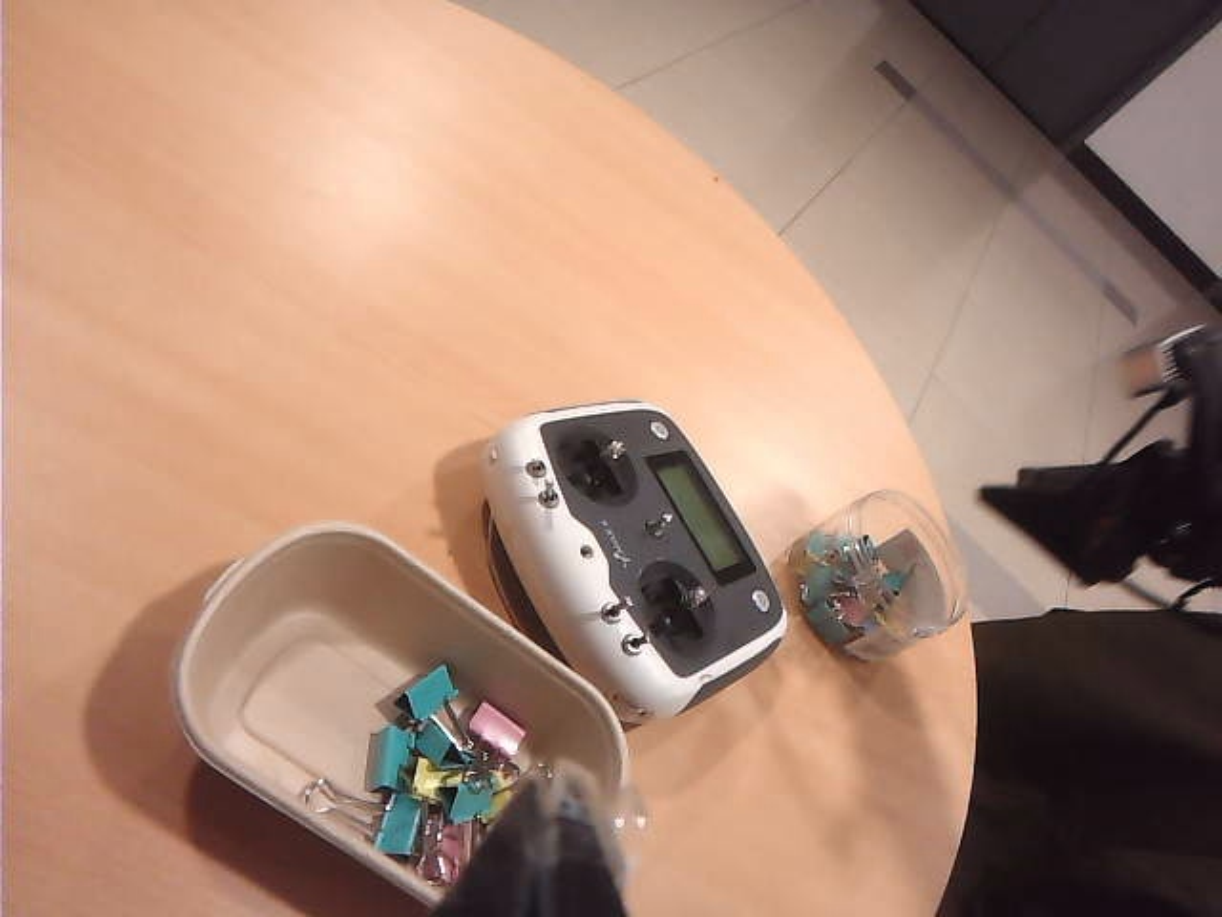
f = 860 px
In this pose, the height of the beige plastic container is 2.0 inches.
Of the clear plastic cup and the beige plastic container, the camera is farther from the clear plastic cup.
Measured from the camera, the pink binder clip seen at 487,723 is 15.4 inches away.
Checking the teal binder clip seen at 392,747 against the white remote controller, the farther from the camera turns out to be the white remote controller.
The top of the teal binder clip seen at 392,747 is 0.8 inches above the table.
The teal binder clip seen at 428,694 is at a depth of 15.1 inches.
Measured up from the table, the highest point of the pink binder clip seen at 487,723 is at 0.9 inches.
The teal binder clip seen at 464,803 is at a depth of 14.3 inches.
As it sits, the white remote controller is 2.5 inches tall.
